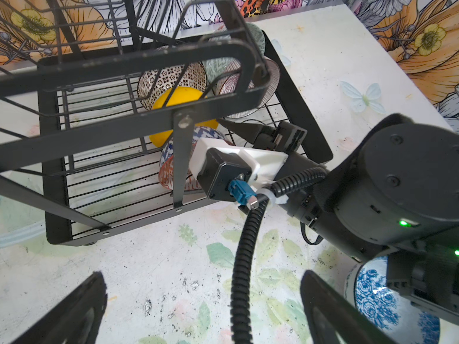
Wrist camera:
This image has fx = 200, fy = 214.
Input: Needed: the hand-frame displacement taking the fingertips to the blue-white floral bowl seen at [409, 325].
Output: Right by 11.4 inches, then down by 8.6 inches, then forward by 3.7 inches.
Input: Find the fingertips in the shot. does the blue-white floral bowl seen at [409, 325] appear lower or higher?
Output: Lower.
